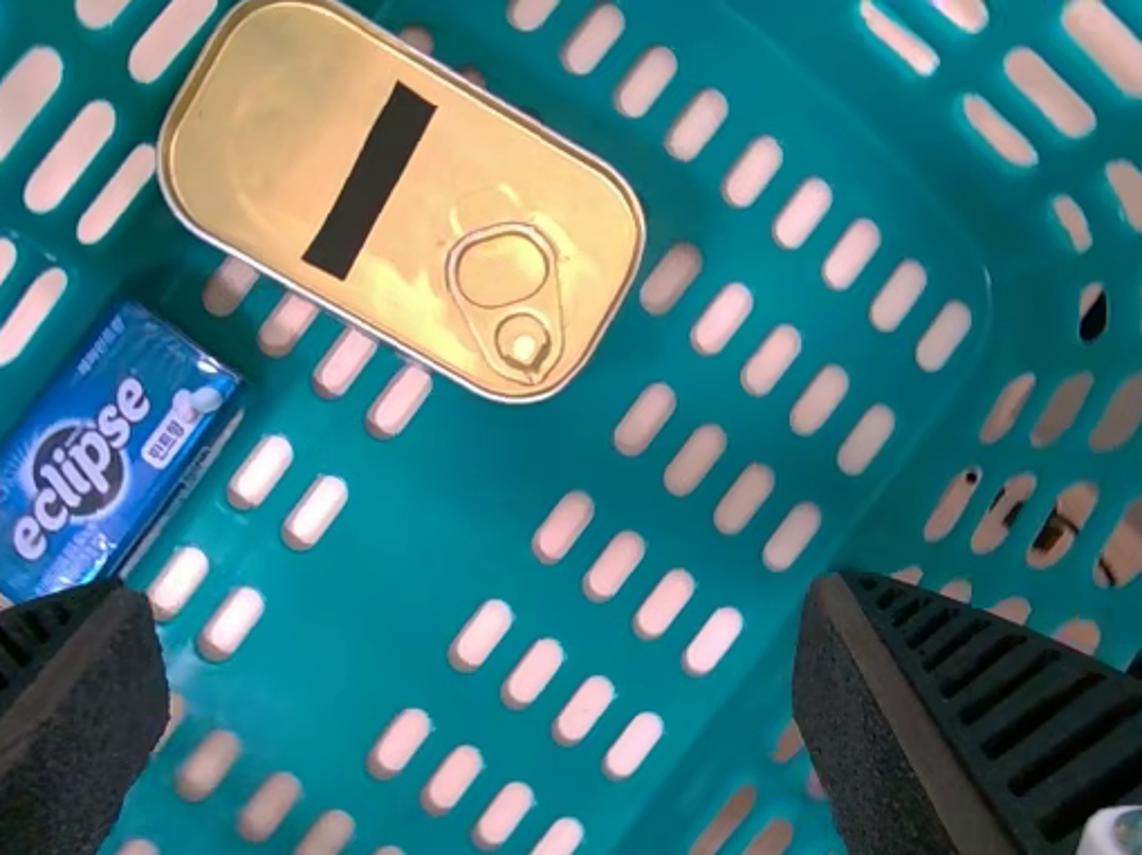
(1) 20 millimetres of clearance, enough for the blue Eclipse pack?
Solution: Nope.
(2) Based on this photo, what's the distance between the teal basket near column 479, row 806 and the gold tin near column 324, row 153?
Solution: 171 millimetres.
(3) How long is the blue Eclipse pack, as best you can tell?
Solution: 74 millimetres.
